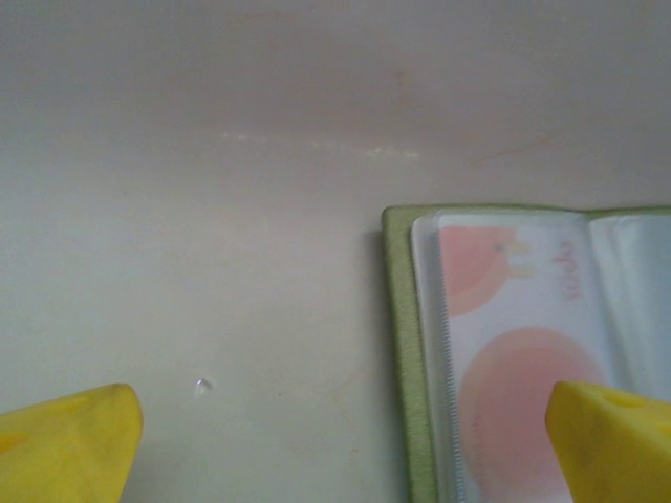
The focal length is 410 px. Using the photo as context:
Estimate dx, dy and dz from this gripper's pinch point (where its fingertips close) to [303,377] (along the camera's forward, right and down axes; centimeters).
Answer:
(3.5, -1.2, 0.5)

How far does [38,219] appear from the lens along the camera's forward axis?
12.5 cm

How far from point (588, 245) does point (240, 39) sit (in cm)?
14.5

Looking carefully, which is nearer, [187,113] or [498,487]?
[498,487]

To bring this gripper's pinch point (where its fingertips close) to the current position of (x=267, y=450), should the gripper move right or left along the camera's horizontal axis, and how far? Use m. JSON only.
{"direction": "left", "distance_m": 0.022}

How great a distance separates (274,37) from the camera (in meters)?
0.152

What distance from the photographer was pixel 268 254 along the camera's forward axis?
5.29 inches

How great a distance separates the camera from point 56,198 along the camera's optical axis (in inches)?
5.00

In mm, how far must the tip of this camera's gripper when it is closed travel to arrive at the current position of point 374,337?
43

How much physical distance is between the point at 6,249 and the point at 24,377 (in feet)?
0.125

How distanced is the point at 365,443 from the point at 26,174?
0.135 metres

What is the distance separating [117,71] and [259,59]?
0.158 ft

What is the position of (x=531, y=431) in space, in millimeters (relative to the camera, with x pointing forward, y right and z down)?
(119, 57, 53)

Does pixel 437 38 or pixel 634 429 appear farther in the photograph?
pixel 437 38

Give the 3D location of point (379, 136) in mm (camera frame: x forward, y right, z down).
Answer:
(150, 16, -42)

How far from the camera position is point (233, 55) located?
0.147 metres

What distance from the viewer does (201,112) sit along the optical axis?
14.1 cm

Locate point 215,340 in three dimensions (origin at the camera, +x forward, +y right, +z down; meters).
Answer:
(0.126, -0.037, 0.027)

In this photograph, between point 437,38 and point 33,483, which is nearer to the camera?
point 33,483

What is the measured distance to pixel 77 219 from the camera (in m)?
0.127

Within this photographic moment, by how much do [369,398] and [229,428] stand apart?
0.044 meters

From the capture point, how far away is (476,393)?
0.118 meters

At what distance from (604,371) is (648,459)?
0.079 meters

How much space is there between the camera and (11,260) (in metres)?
0.121

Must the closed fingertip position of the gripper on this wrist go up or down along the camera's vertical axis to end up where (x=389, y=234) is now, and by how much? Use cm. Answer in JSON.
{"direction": "up", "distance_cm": 4.0}

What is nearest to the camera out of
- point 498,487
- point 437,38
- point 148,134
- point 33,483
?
point 33,483

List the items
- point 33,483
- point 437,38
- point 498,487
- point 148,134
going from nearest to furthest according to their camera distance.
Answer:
1. point 33,483
2. point 498,487
3. point 148,134
4. point 437,38
